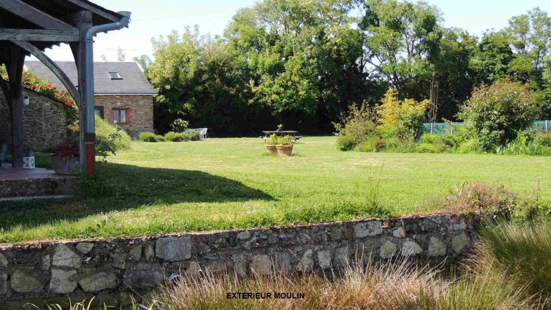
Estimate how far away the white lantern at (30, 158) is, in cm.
986.7
